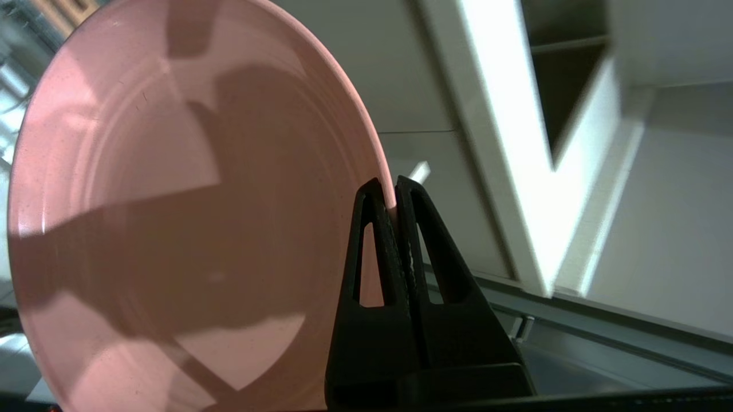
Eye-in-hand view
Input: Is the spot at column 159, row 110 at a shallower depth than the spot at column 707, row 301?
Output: Yes
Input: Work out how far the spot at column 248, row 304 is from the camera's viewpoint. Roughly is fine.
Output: 17 cm
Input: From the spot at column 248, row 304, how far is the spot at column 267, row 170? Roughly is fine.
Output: 6 cm
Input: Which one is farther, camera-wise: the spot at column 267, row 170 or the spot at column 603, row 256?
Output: The spot at column 603, row 256
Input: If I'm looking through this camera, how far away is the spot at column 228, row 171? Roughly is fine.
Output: 18 cm
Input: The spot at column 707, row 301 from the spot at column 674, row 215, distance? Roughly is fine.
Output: 16 cm
